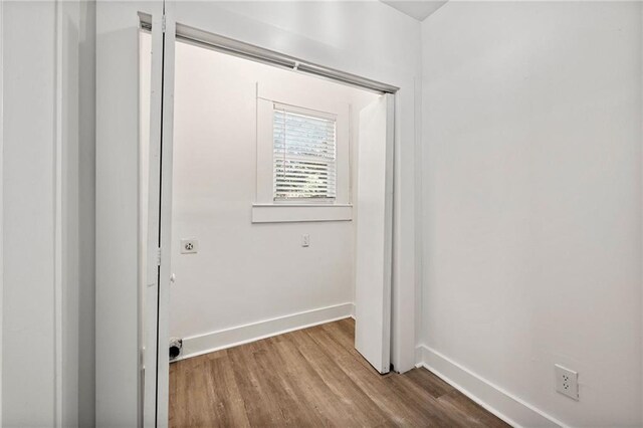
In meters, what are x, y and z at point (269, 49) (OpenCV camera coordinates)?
(-0.27, -0.85, 1.32)

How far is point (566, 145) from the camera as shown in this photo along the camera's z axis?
3.82 ft

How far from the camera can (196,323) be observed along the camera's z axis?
1.99 metres

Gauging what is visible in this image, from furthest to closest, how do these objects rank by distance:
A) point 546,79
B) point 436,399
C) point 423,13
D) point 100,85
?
point 423,13, point 436,399, point 546,79, point 100,85

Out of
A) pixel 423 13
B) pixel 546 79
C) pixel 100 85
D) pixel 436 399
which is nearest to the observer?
pixel 100 85

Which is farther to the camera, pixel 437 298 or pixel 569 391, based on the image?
pixel 437 298

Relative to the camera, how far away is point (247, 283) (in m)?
2.21

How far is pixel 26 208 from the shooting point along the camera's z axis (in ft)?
2.52

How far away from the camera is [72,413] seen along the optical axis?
35.3 inches

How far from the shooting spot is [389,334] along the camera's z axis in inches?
70.6

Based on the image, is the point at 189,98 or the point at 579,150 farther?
the point at 189,98

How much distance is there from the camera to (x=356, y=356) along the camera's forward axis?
1989mm

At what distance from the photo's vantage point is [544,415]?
1226 mm

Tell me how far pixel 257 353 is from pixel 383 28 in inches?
100

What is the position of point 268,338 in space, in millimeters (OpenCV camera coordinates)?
(-465, 1094, 2238)

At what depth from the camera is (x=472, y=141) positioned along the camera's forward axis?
1.55 meters

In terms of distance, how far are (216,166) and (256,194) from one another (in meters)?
0.39

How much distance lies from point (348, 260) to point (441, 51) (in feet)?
6.46

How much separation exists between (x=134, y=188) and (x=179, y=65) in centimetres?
136

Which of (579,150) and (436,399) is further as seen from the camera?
(436,399)

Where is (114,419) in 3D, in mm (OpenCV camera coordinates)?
(-834, 826, 1021)

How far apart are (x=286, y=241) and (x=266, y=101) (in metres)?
1.26

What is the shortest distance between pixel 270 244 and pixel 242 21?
162 cm
